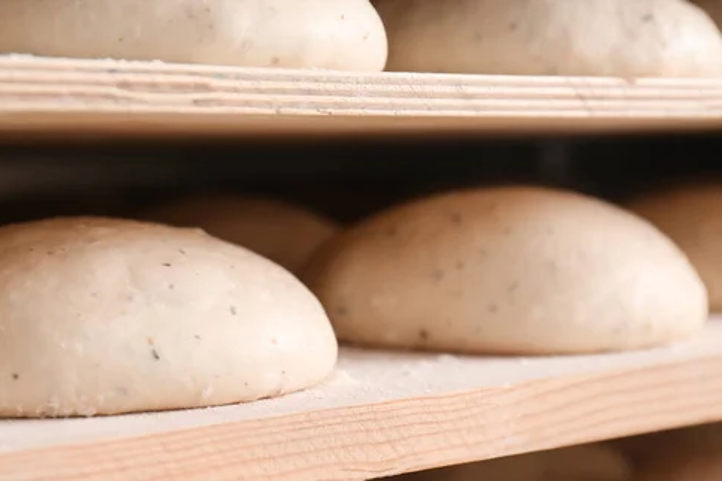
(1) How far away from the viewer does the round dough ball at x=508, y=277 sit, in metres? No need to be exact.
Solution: Roughly 0.84 metres.
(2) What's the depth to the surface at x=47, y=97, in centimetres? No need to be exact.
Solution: Roughly 65 centimetres.
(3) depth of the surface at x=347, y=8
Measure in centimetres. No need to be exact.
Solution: Roughly 75 centimetres.
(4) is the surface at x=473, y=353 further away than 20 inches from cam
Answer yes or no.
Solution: Yes.
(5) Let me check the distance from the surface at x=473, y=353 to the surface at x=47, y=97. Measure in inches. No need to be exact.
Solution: Roughly 11 inches.
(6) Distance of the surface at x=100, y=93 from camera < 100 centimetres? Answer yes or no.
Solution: Yes.
